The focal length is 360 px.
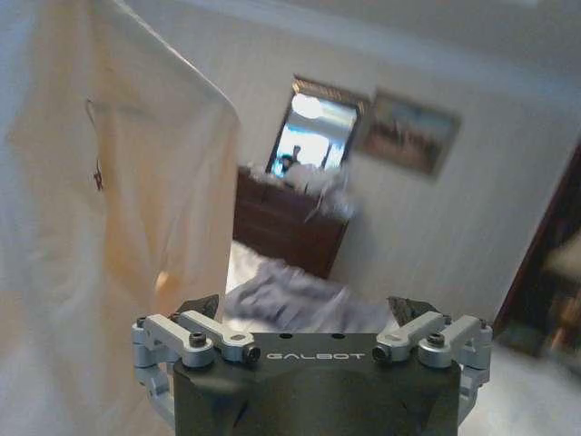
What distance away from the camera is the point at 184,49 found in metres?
3.619

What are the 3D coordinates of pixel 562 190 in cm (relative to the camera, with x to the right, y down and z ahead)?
(234.1, -25.8, 298.5)

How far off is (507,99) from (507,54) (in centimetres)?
39.4

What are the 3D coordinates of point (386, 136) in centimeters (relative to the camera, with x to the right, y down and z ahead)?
(94.1, -79.0, 334.0)

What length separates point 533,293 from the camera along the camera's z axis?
299.9 cm

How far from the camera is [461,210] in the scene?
3.268 m

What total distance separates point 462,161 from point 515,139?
46.9cm

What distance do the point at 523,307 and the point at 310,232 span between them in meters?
1.946

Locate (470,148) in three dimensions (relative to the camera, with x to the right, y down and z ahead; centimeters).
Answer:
(167.5, -65.5, 320.8)

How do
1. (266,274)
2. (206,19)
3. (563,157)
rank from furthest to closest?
(206,19), (563,157), (266,274)

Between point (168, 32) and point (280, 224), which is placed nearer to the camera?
point (280, 224)

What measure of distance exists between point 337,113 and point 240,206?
129.9 centimetres

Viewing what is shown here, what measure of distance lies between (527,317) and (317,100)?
8.760 feet

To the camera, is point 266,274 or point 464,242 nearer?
point 266,274

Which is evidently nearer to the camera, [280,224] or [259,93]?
[280,224]

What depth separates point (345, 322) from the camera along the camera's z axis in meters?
1.133

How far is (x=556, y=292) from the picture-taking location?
2857 millimetres

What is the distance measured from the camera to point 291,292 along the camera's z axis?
3.704ft

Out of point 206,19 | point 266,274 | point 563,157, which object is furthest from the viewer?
point 206,19

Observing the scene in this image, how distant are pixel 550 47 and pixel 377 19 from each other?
52.96 inches

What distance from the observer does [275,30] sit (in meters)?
3.467

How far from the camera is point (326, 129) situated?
3.414 metres

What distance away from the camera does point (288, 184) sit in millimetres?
3164
